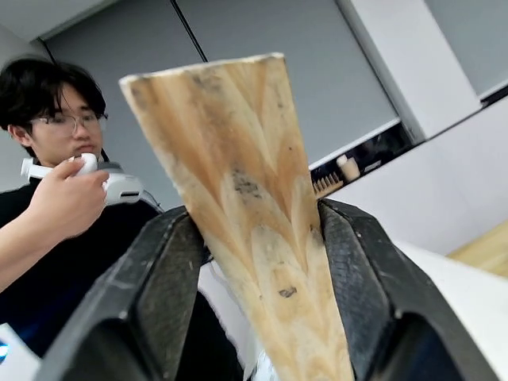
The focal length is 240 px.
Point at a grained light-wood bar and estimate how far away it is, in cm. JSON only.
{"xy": [237, 159], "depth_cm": 7.5}
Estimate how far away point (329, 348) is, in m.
0.110
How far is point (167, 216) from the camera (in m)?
0.079
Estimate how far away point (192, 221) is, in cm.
8.3
